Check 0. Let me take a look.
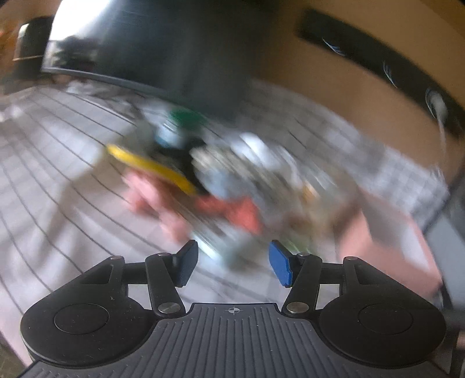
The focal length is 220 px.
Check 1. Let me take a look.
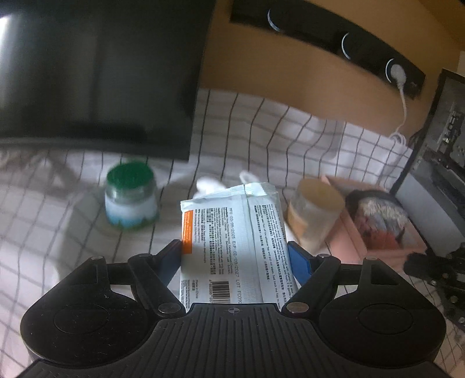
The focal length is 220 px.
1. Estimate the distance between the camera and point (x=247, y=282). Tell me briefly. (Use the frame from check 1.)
The range from the camera to point (x=247, y=282) is 12.3 centimetres.
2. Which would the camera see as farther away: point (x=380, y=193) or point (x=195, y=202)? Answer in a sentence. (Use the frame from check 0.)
Of the pair point (x=380, y=193) and point (x=195, y=202), the one farther out is point (x=380, y=193).
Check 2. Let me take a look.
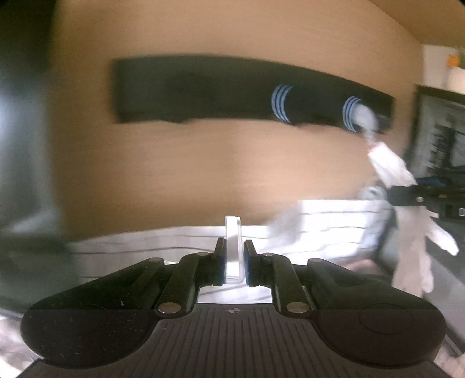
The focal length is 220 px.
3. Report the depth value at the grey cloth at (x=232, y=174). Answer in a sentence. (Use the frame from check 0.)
Judging by eye, the grey cloth at (x=232, y=174) is 25.9 centimetres from the camera.
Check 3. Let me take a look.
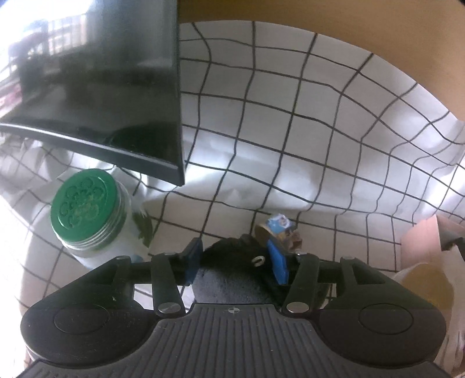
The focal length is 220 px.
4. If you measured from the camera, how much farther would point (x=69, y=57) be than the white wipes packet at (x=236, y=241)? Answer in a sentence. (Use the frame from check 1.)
The difference in camera distance, point (x=69, y=57) minus the white wipes packet at (x=236, y=241), is 5.2 centimetres.
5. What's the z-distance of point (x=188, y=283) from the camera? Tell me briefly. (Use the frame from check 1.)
Point (x=188, y=283) has a depth from the camera of 12.6 centimetres.
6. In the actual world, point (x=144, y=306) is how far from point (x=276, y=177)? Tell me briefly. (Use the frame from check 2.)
The 3D distance between point (x=144, y=306) and point (x=276, y=177) comes to 31.5 centimetres.
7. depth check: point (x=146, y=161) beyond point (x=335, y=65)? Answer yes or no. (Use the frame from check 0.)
no
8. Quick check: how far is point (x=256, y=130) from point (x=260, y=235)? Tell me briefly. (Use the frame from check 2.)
Going straight from point (x=256, y=130) to point (x=260, y=235) covers 15.9 centimetres.
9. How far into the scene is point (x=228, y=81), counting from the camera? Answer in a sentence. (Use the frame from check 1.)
Seen from the camera, point (x=228, y=81) lies at a depth of 36.8 centimetres.
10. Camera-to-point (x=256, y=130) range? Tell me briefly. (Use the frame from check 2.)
Point (x=256, y=130) has a depth from the camera of 31.4 centimetres.
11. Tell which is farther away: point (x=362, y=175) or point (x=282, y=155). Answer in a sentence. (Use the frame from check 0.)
Of point (x=362, y=175) and point (x=282, y=155), the one farther from the camera is point (x=362, y=175).
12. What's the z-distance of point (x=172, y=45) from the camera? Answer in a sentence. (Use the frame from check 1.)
Seen from the camera, point (x=172, y=45) lies at a depth of 21.7 centimetres.
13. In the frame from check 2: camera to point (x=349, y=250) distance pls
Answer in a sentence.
From where the picture was taken, point (x=349, y=250) is about 43.1 centimetres away.
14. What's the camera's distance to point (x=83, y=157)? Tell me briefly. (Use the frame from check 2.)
The z-distance from the camera to point (x=83, y=157) is 25.1 centimetres.
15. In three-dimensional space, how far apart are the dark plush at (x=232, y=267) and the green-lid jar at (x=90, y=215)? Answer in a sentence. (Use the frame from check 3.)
distance from the dark plush at (x=232, y=267) to the green-lid jar at (x=90, y=215) is roughly 11.2 centimetres
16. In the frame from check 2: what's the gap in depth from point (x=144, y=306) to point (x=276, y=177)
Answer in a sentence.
How much farther point (x=276, y=177) is than point (x=144, y=306) from the camera: 29.2 centimetres.
